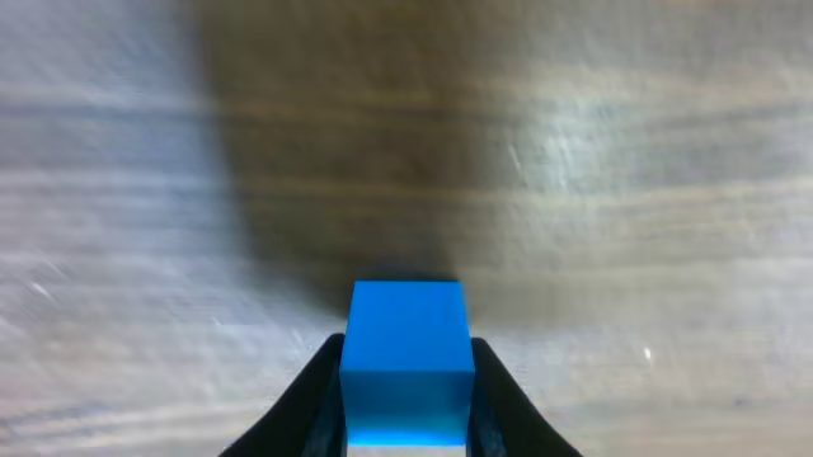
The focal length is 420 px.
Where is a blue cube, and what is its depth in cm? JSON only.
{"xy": [408, 359], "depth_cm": 7.9}
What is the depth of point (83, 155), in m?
0.084
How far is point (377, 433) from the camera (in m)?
0.084
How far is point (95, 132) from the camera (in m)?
0.081
